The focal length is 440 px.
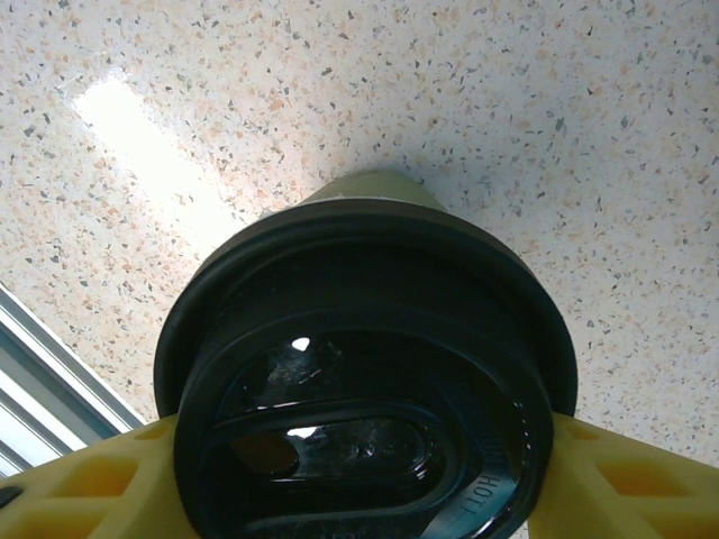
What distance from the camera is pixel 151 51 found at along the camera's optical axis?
6.77 inches

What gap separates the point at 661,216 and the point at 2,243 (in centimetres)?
30.1

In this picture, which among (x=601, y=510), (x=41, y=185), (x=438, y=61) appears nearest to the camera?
(x=601, y=510)

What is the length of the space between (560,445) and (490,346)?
2.5 cm

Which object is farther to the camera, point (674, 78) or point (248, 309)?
point (674, 78)

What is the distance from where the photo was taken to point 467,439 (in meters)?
0.08

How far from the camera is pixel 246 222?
0.20 m

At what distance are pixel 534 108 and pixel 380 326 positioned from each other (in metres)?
0.15

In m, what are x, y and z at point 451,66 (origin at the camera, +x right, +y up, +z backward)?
(0.035, 0.082, -0.172)

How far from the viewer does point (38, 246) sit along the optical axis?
20.4 centimetres

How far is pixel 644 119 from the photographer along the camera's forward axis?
178mm

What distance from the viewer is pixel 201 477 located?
3.03 inches

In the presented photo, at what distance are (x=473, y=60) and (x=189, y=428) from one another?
0.538 feet

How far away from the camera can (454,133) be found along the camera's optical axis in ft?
0.60

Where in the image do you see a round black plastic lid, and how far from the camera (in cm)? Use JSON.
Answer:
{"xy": [360, 371], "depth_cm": 7.4}

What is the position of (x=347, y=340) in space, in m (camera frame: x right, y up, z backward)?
(-0.002, -0.011, -0.073)

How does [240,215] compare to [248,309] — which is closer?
[248,309]

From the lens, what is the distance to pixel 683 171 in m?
0.18
